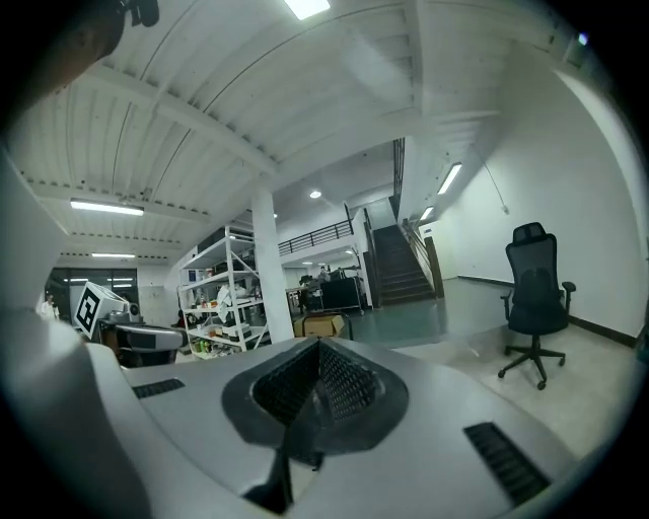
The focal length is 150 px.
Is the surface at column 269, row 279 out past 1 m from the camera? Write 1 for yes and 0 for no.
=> 1
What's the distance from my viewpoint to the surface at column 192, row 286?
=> 2.19 m
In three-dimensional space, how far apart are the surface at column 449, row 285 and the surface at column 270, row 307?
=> 4.42 m
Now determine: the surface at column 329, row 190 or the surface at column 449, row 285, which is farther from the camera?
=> the surface at column 329, row 190
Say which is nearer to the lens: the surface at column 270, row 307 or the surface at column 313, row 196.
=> the surface at column 270, row 307
